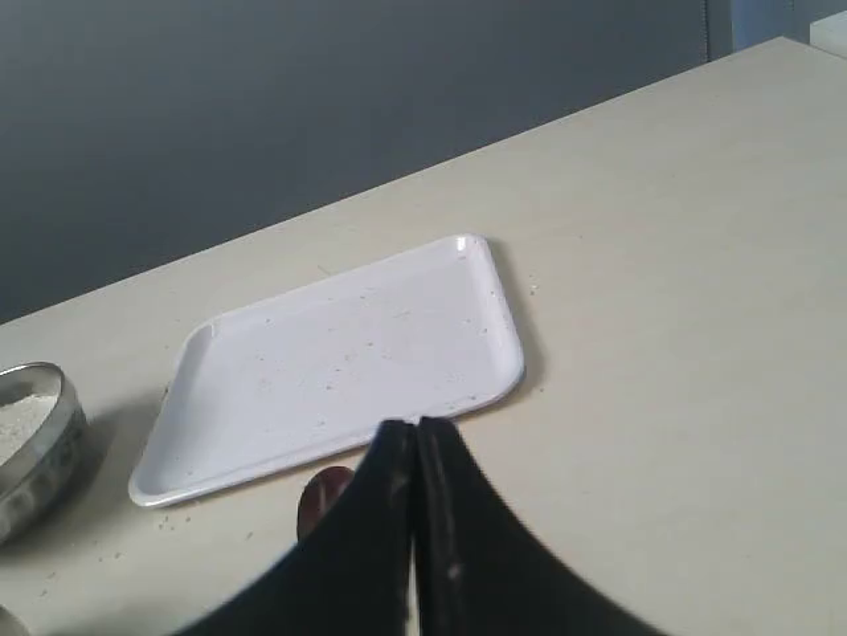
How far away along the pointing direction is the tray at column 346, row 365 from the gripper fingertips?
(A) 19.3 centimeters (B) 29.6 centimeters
(B)
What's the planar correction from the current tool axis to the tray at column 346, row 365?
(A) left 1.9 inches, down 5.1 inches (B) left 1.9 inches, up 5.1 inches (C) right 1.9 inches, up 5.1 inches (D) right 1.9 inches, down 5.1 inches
(A)
